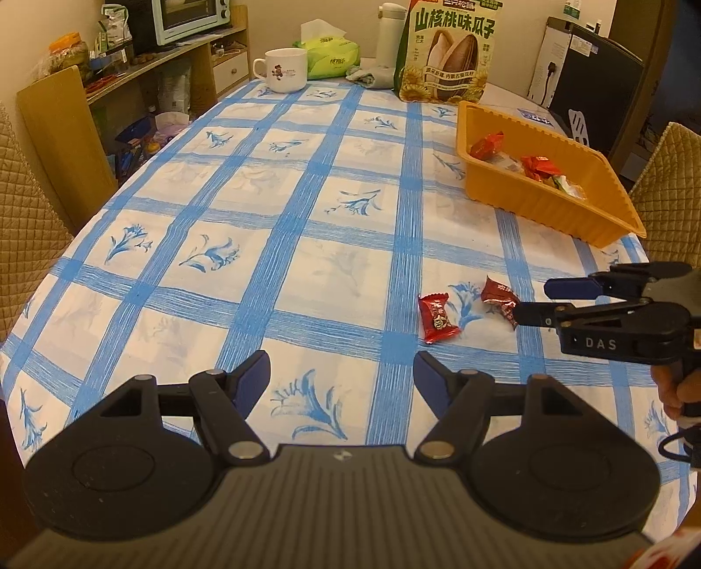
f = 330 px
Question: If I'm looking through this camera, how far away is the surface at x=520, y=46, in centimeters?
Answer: 88.6 cm

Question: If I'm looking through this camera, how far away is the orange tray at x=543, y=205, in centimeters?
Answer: 32.5 cm

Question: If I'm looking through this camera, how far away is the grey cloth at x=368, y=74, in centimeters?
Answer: 57.6 cm

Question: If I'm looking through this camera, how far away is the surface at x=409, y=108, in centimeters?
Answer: 54.4 cm

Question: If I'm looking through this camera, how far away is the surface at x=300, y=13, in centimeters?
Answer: 101.6 cm

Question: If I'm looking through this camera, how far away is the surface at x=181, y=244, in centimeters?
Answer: 30.2 cm

